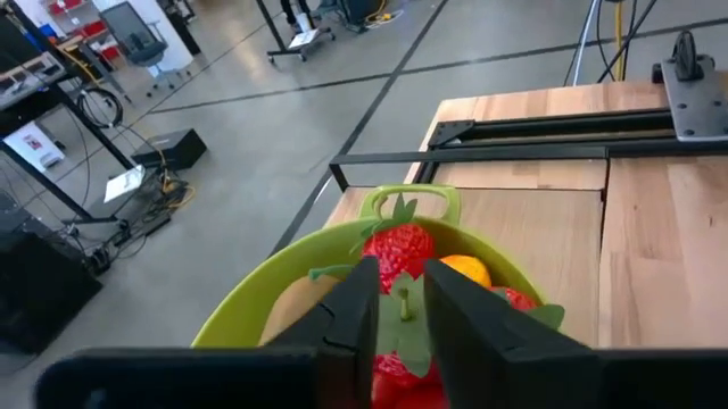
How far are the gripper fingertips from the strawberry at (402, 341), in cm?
~2.7 cm

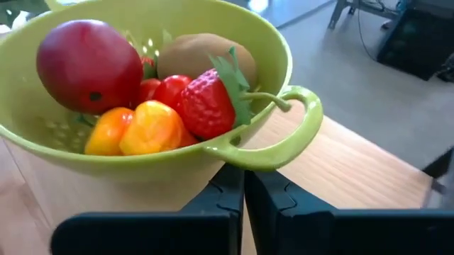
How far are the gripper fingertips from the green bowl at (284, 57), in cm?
~6.9 cm

